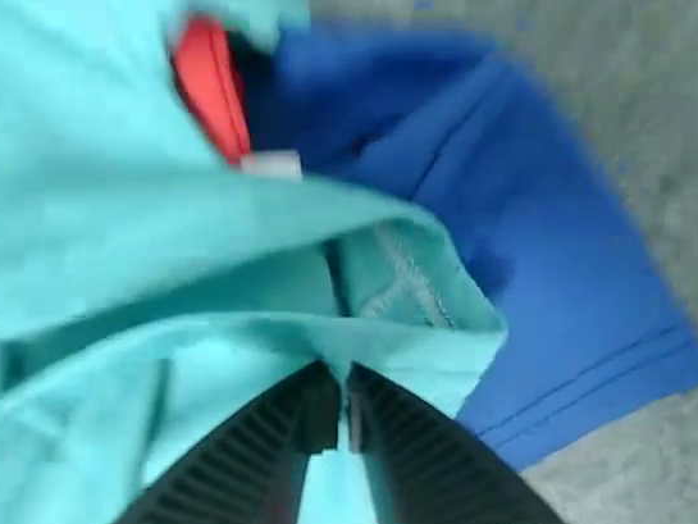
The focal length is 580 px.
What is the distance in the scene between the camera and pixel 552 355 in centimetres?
16.7

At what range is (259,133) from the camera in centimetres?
15.5

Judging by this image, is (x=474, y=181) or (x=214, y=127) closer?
(x=214, y=127)

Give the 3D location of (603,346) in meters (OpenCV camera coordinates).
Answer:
(0.074, 0.024, 0.164)

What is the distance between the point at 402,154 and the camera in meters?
0.151

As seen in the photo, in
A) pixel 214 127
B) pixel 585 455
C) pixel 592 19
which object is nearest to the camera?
pixel 214 127

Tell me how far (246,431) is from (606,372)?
0.367 feet

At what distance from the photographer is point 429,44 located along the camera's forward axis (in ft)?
0.490

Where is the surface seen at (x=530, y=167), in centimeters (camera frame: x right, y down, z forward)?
(4.8, -2.5, 15.3)

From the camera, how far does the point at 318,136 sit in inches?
6.19

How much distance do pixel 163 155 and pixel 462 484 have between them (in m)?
0.086

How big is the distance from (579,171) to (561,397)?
67 millimetres

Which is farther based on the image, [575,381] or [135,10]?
[575,381]

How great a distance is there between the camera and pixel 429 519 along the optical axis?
0.083 meters

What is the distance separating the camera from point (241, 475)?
94 millimetres

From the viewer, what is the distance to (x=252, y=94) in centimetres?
15.3

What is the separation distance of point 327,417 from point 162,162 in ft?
0.206

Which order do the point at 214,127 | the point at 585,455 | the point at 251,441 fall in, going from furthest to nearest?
the point at 585,455 > the point at 214,127 > the point at 251,441

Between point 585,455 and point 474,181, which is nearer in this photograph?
point 474,181

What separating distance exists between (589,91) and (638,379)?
0.272ft

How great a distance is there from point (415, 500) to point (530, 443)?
0.324ft

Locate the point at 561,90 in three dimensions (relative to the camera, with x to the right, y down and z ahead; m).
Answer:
(0.057, -0.046, 0.156)

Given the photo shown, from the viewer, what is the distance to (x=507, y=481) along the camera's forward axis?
8.9cm
